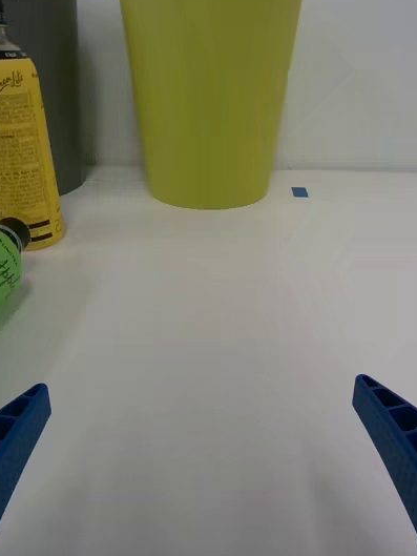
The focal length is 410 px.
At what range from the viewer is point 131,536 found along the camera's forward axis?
17.3cm

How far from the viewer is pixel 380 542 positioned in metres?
0.17

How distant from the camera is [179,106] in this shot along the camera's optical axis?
42.3 centimetres

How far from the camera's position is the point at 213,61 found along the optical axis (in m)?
0.39

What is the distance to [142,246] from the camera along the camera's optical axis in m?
0.40

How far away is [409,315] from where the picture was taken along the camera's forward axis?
31.2 centimetres

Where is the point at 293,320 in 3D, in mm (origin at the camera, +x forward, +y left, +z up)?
(305, -63, -31)

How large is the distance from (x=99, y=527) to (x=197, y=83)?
38.0 cm

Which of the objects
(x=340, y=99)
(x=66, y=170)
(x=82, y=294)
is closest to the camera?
(x=82, y=294)

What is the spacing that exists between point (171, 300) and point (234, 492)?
162 millimetres

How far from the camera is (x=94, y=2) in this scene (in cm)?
51.6

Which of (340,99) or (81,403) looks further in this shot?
(340,99)

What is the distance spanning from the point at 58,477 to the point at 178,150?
350mm

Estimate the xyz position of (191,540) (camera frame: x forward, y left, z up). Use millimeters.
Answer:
(172, 7, -110)

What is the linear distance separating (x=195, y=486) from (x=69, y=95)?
45.0 cm

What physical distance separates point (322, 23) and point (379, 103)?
0.14 meters

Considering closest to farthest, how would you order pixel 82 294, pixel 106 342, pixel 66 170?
pixel 106 342 → pixel 82 294 → pixel 66 170

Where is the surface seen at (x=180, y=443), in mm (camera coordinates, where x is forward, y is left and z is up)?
(213, 15, -85)

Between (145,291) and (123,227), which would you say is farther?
(123,227)

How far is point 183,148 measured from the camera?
1.470 feet

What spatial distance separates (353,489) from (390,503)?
1.6cm

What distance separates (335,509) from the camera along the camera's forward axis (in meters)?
0.19

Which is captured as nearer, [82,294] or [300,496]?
[300,496]
